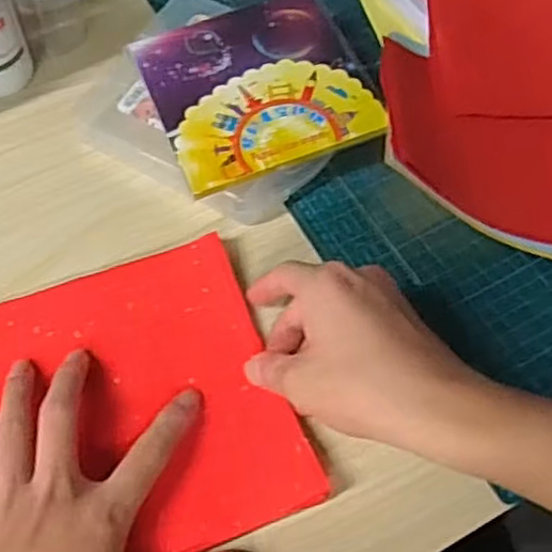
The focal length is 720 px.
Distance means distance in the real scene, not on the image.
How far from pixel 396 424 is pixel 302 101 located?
0.235m

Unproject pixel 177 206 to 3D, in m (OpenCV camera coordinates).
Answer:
(-0.067, -0.048, 0.491)

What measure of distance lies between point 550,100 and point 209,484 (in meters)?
0.354

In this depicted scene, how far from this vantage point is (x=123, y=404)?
0.422 meters

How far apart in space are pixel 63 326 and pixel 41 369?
3.0 cm

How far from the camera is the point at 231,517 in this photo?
0.391 m

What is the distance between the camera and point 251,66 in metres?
0.495

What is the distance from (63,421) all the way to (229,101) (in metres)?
0.232

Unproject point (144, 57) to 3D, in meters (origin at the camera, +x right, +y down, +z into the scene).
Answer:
(-0.093, -0.155, 0.500)

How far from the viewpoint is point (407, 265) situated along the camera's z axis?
0.469 m

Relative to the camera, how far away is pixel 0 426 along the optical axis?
1.265ft

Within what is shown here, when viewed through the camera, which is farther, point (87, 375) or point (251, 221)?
point (251, 221)

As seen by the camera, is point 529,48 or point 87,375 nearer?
point 87,375

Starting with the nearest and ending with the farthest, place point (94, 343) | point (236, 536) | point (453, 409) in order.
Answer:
point (453, 409) < point (236, 536) < point (94, 343)

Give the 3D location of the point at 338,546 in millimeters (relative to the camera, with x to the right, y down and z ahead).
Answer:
(32, 141, 394)

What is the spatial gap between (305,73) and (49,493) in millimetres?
309

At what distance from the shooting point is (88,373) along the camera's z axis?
422mm

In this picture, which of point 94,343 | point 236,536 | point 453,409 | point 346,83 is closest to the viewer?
point 453,409

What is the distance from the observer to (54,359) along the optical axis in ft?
1.417

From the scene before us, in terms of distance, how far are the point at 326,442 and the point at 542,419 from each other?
13.4 cm

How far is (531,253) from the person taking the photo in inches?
18.83

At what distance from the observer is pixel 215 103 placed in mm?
481

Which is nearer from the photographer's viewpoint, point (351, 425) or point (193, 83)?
point (351, 425)
